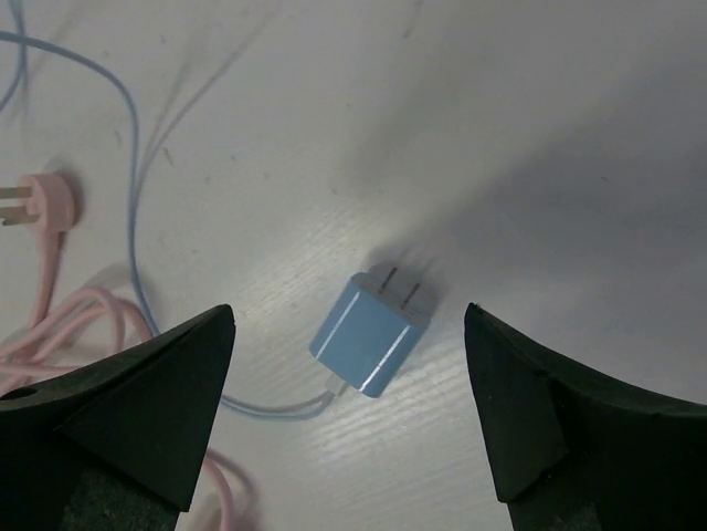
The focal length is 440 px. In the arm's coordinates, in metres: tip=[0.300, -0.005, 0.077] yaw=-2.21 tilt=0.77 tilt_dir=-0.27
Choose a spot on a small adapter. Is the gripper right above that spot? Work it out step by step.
Small adapter: pixel (371, 329)
Where the gripper would land: (400, 278)
Gap right in the image ≈ -0.005 m
Gap up in the image ≈ -0.019 m
Image right, in the arm's axes = (cos(yaw), sin(yaw)) = (cos(-2.21), sin(-2.21)) = (-0.597, -0.803)
Image up, in the arm's axes = (-sin(yaw), cos(yaw)) = (0.803, -0.597)
Move = gap right × image right + gap up × image up = -0.005 × (-0.597, -0.803) + (-0.019) × (0.803, -0.597) = (-0.012, 0.015) m
New position = tip + move = (0.300, -0.005) + (-0.012, 0.015) = (0.288, 0.010) m
Distance to move = √((-0.012)² + 0.015²) = 0.019 m
Lined up (within 0.02 m)? 0.019 < 0.02, so yes
